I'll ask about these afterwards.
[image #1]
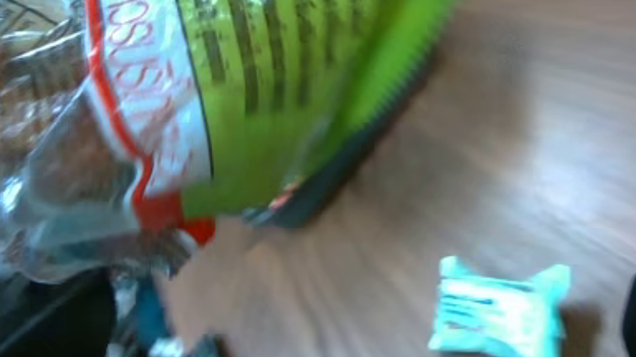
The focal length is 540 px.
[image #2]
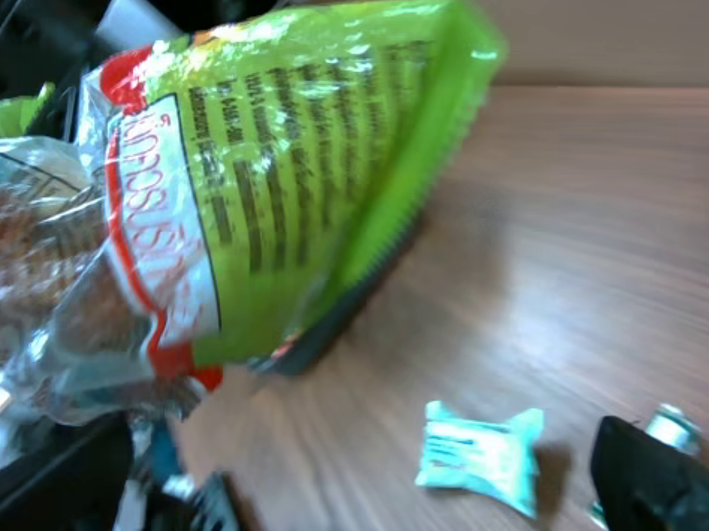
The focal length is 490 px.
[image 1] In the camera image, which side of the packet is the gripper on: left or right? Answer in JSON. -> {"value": "left"}
